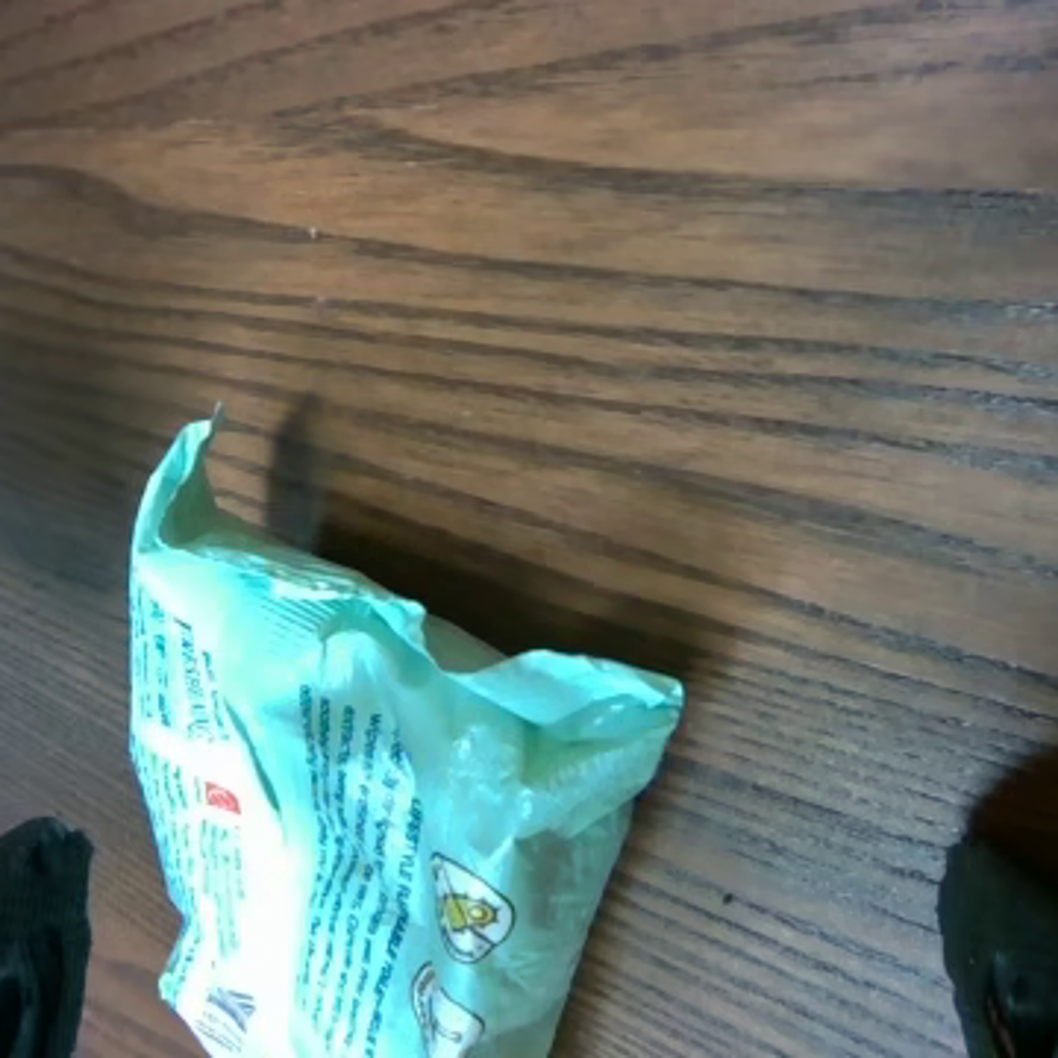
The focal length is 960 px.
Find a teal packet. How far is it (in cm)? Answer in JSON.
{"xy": [392, 774], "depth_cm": 10.9}
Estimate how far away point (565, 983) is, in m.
0.121
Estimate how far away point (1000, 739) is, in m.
0.091
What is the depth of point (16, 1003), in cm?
8.2
